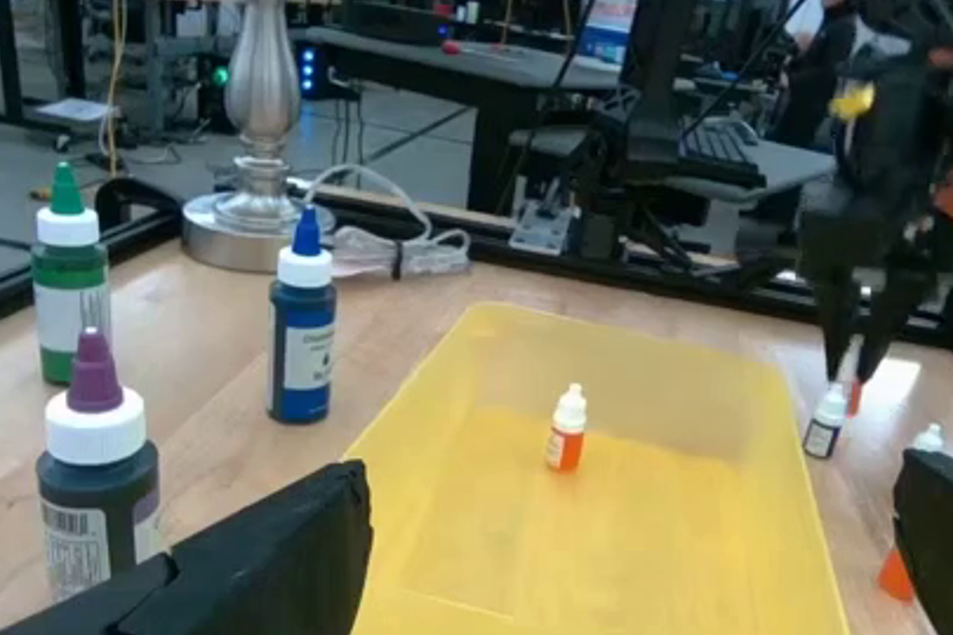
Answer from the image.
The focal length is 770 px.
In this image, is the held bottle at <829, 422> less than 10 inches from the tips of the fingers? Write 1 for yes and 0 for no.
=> 0
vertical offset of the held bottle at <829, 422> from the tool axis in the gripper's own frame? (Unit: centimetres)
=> down by 16.1 centimetres
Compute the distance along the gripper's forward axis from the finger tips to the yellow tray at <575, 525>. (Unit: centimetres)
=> 23.2 centimetres
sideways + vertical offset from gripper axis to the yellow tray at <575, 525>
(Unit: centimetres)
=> left by 0.2 centimetres, down by 16.2 centimetres
